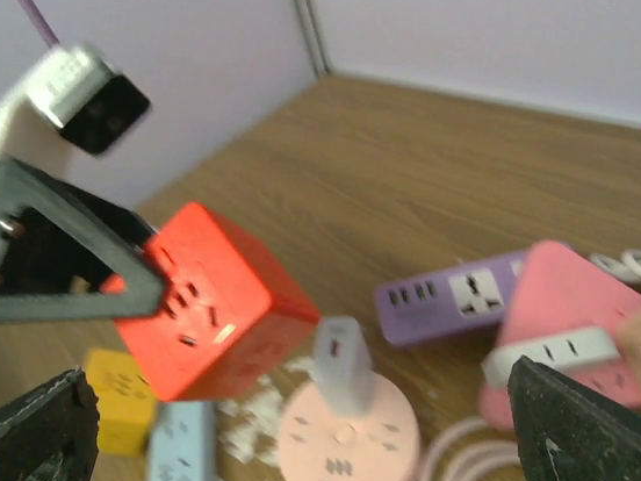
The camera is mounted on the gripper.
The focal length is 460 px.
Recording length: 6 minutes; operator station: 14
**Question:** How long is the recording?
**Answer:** 6 minutes

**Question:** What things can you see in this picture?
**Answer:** A wooden table, robot gripper parts, and several coloured pieces in red, purple, pink, yellow, pale blue and white.

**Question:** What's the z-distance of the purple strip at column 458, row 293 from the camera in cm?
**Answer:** 36.4

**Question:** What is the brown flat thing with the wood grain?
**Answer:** A wooden table top

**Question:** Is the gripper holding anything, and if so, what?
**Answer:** Yes, a red-orange block with dark markings is held in a dark jaw at the left.

